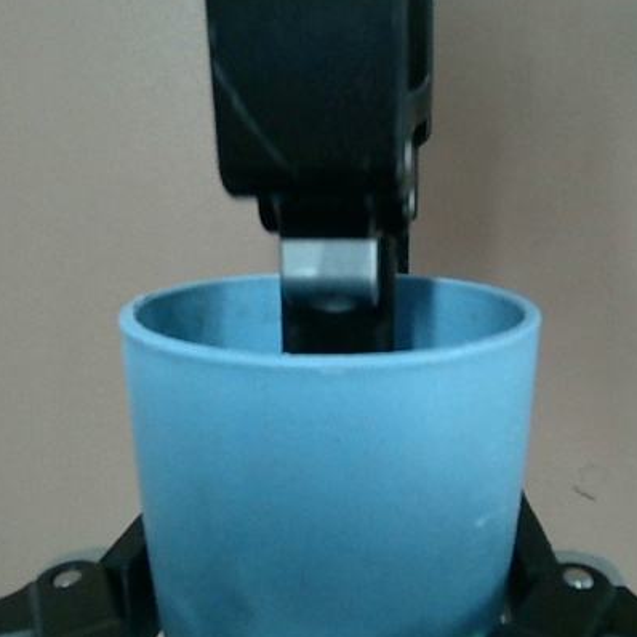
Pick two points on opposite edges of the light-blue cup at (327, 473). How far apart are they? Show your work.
Actual span ≈ 6.3 cm
Edges: (140, 473), (522, 473)
Span in the image = 522 - 140 = 382 px
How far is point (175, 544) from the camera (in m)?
0.097
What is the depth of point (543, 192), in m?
0.440
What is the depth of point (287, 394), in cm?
8.1
